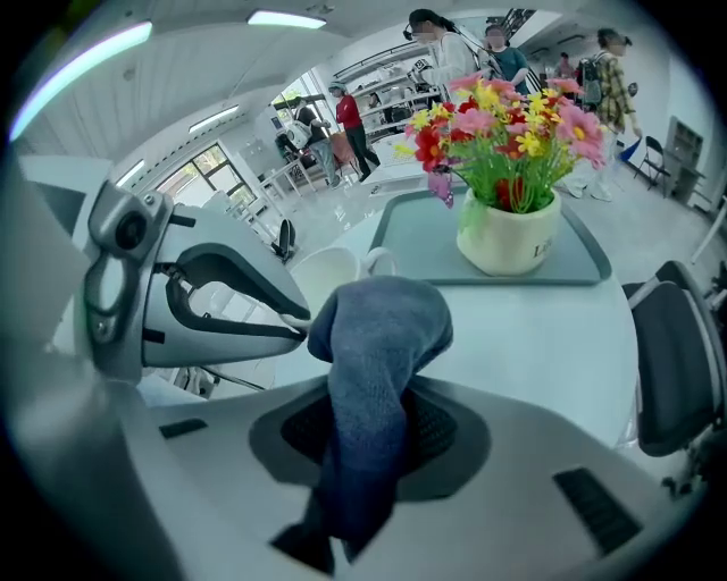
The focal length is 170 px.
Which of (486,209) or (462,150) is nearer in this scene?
(462,150)

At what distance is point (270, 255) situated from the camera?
10.3 centimetres

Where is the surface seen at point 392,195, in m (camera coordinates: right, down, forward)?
(0.177, -0.688, 1.180)

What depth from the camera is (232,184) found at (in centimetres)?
323.7

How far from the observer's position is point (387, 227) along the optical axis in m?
0.300

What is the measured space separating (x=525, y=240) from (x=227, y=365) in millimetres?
1865

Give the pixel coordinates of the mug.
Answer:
[331, 276]

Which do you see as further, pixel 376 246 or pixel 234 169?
pixel 234 169

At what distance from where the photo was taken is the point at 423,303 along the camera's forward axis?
101 millimetres

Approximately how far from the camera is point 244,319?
145.5cm

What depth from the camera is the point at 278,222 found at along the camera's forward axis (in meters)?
2.569

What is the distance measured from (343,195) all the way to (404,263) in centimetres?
247.7

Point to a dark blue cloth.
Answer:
(375, 353)

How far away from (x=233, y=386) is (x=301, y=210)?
100.51 inches

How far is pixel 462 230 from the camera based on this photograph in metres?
0.162

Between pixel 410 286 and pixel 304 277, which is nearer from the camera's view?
pixel 410 286

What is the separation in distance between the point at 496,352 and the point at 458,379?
0.143 feet

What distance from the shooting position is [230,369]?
1.138 metres

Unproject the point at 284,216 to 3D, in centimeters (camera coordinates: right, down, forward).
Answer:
(-147.8, -127.0, 271.9)
